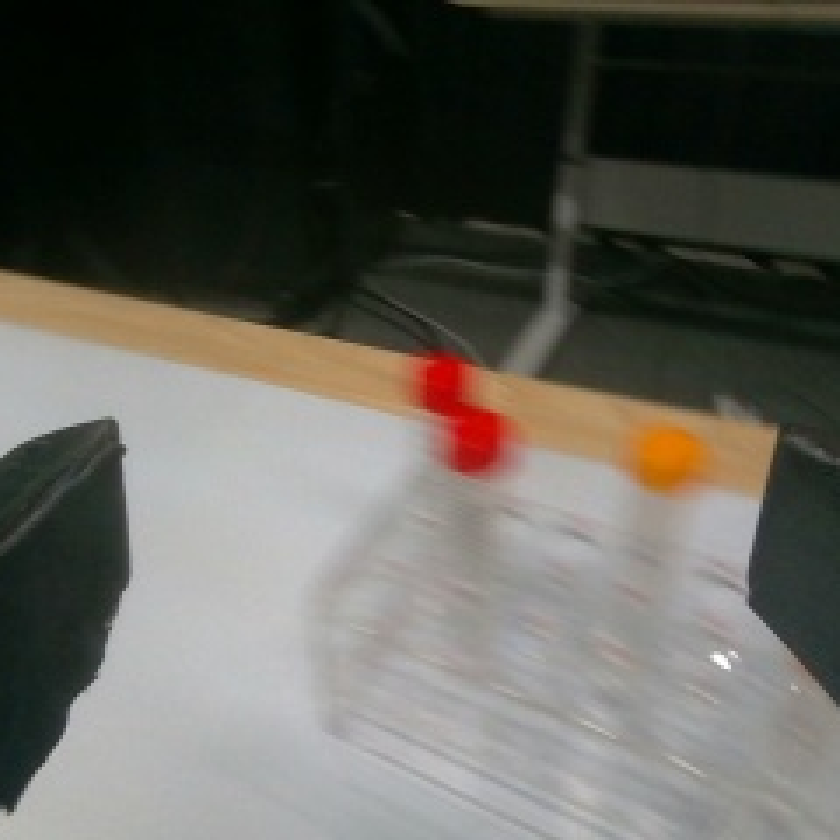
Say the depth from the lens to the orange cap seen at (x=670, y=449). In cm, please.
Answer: 21.4 cm
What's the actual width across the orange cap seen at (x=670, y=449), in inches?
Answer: 0.7 in
